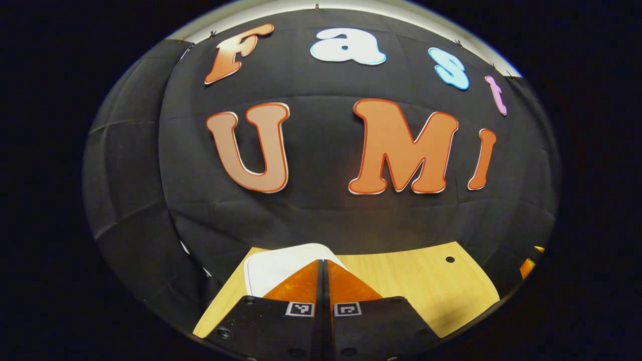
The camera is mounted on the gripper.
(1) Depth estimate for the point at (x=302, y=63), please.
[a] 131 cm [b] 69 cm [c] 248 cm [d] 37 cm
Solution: d
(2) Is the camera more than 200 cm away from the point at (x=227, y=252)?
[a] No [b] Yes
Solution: a
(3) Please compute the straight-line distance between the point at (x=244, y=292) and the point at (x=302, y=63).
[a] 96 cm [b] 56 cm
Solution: a
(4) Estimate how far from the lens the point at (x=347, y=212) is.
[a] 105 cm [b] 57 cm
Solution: b
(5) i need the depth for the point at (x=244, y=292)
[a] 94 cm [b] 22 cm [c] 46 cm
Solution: c
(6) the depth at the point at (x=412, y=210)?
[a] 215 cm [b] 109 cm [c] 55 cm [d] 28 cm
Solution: c
